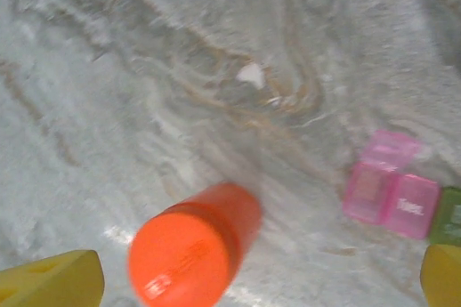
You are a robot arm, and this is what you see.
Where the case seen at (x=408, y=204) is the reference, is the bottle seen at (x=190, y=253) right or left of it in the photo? Left
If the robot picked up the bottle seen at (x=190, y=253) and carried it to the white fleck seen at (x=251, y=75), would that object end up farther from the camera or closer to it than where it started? Farther
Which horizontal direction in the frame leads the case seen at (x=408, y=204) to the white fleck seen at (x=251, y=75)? Left
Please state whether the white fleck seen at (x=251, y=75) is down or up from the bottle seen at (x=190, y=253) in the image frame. Up
